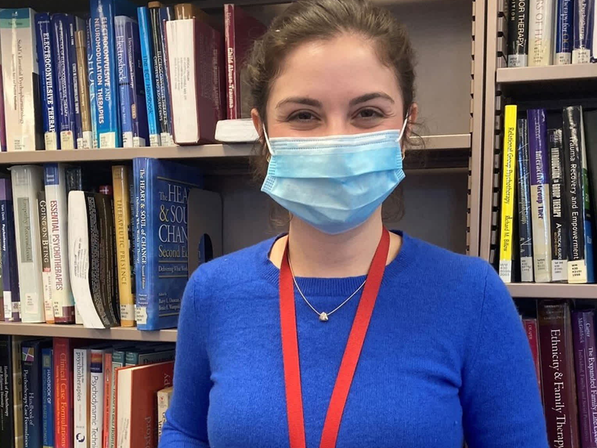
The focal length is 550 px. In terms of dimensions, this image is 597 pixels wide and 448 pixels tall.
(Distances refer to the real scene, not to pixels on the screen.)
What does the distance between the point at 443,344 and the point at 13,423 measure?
111cm

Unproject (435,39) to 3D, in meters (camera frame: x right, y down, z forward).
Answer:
(0.33, -0.44, 1.32)

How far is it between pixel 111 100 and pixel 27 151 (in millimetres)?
225

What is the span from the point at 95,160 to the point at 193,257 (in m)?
0.31

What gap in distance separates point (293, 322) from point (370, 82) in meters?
0.38

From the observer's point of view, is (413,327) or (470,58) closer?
(413,327)

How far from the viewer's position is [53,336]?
4.15 feet

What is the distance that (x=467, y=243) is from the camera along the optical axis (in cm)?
103

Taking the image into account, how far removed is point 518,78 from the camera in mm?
981

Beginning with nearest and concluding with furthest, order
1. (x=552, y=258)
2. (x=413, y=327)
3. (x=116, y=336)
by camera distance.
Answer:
1. (x=413, y=327)
2. (x=552, y=258)
3. (x=116, y=336)

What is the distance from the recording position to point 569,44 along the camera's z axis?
1.00m

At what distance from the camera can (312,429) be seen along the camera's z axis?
2.53 ft

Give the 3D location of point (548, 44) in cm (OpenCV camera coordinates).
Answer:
(46, -33, 101)

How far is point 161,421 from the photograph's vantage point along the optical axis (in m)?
1.22

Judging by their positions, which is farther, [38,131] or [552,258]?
[38,131]

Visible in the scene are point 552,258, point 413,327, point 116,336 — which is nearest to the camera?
point 413,327

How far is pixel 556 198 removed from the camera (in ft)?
3.30

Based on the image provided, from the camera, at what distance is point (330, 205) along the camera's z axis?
82 centimetres

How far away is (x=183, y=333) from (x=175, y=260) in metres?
0.32

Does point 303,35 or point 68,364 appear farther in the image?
point 68,364

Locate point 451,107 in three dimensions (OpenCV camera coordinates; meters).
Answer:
(0.36, -0.28, 1.31)

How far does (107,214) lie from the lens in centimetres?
124

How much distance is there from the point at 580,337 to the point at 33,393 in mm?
1232
